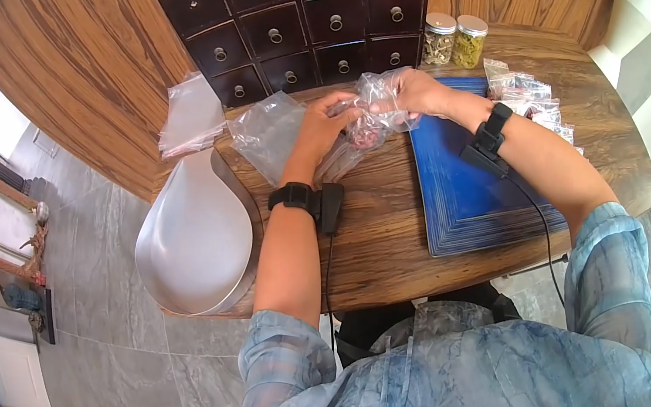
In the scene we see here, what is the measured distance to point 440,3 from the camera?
528 millimetres

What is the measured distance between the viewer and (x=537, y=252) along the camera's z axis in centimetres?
31.3

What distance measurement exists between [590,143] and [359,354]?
635mm

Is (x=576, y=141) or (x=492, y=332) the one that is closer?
(x=492, y=332)

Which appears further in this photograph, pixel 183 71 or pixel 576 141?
pixel 183 71

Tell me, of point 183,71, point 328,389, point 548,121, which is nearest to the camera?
point 328,389

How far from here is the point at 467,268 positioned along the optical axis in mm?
336

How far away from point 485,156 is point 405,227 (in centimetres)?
15.3

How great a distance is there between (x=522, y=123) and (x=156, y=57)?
86.2cm

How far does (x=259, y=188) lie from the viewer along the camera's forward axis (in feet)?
1.448

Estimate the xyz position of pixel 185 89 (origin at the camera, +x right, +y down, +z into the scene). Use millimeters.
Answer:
(-349, -270, 548)

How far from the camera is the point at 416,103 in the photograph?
1.057 feet

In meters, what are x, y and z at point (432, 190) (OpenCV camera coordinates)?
(0.152, -0.018, 0.360)

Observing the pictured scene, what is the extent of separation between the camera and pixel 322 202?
14.55 inches

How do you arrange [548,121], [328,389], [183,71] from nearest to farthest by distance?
1. [328,389]
2. [548,121]
3. [183,71]

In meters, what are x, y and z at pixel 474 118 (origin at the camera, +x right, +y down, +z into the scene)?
(0.178, -0.103, 0.276)

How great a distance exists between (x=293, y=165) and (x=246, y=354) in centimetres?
25.2

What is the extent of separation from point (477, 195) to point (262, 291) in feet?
1.163

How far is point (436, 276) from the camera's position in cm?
34.4

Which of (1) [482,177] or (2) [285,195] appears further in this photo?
(1) [482,177]

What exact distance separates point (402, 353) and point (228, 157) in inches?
16.72

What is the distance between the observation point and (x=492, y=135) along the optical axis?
0.263 meters

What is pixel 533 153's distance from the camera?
0.748 ft
